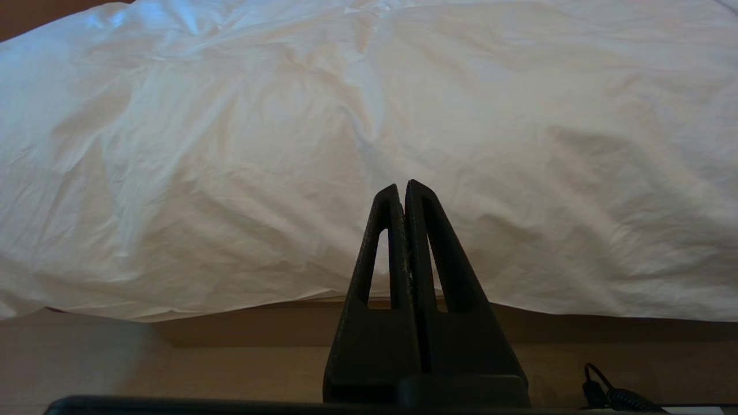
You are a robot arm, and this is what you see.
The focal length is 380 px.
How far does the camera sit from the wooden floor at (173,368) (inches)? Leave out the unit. 33.7
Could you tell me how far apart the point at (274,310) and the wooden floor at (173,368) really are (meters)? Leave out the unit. 0.320
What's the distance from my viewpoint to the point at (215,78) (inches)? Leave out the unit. 18.6
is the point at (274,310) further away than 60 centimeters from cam Yes
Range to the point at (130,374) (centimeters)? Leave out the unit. 85.9
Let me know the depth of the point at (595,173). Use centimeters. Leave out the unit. 37.8
